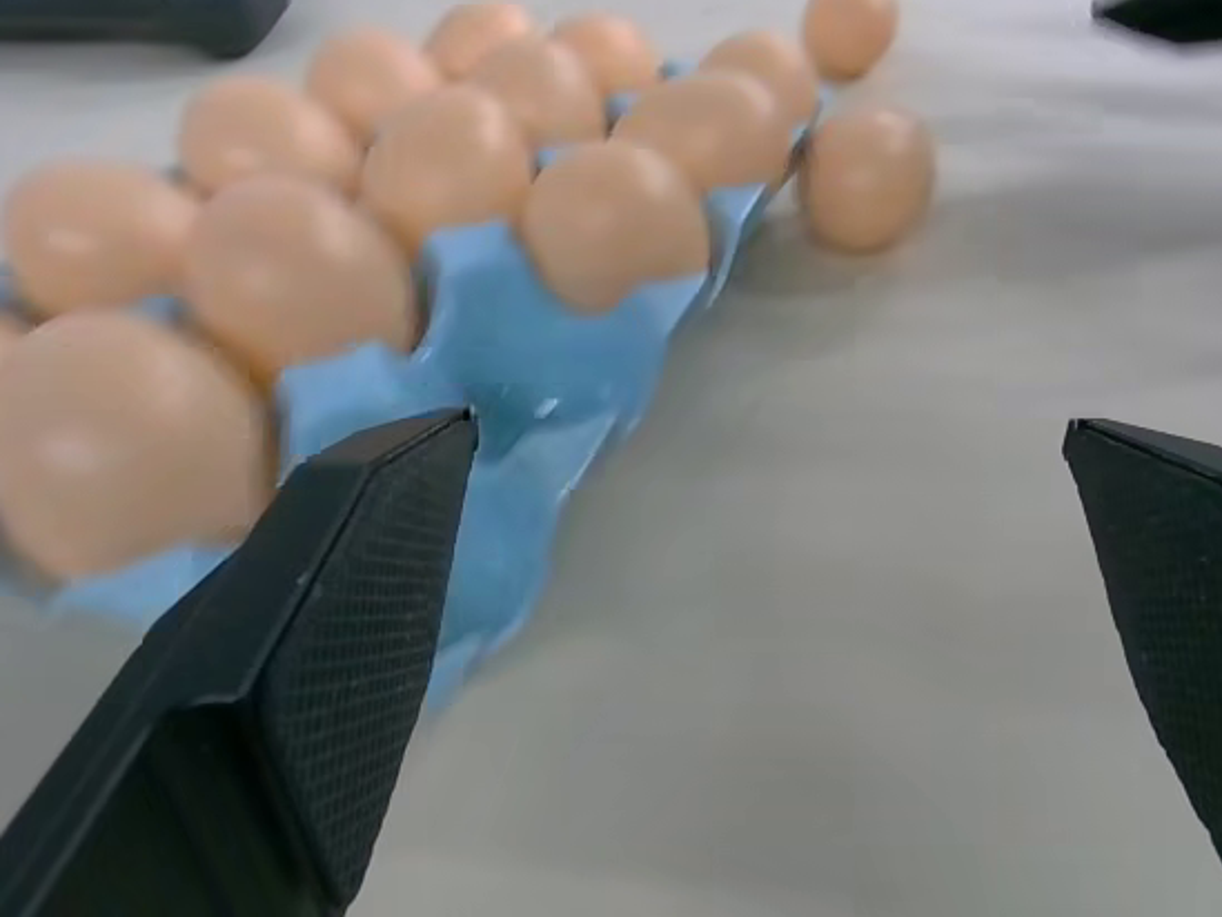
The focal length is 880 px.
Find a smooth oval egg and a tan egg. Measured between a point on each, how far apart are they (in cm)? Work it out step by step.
Smooth oval egg: pixel (299, 281), depth ≈ 16.2 cm
Tan egg: pixel (136, 439), depth ≈ 13.6 cm
Offset across the image ≈ 3.1 cm
Depth offset = 16.2 − 13.6 = 2.6 cm
Distance = √(offset across the image² + depth offset²) = √(3.1² + 2.6²) = 4.0 cm
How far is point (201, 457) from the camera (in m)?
0.142
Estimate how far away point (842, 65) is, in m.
0.385
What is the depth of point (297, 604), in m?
0.062
